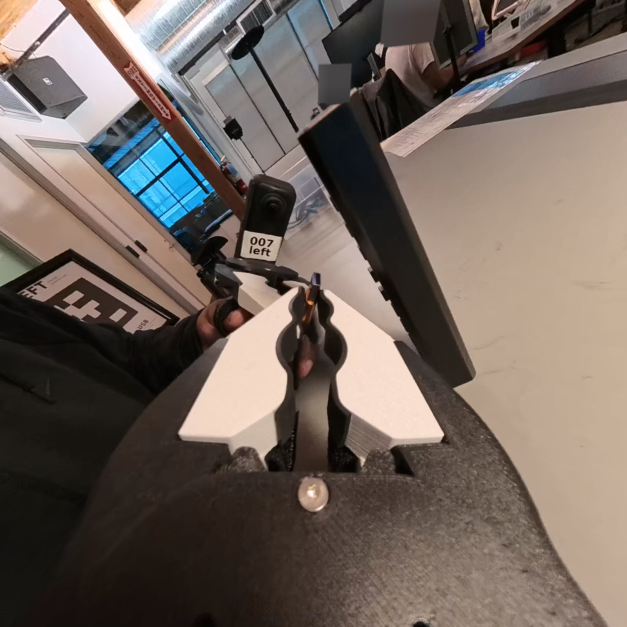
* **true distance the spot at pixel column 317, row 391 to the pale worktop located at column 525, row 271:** 19 cm.
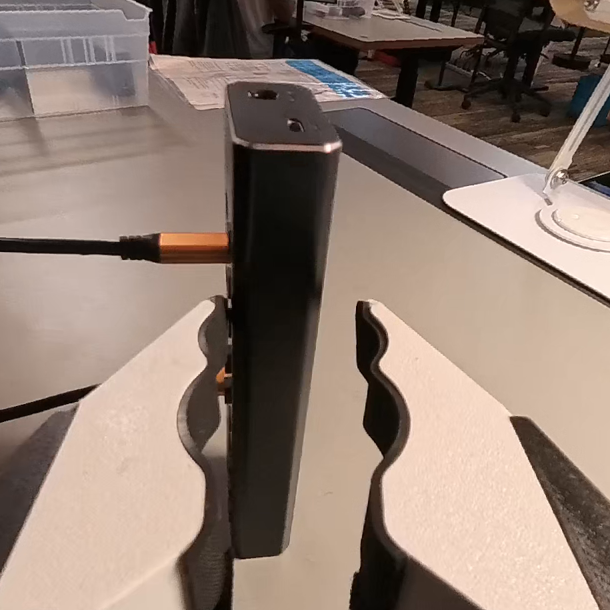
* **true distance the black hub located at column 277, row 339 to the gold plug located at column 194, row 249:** 3 cm.
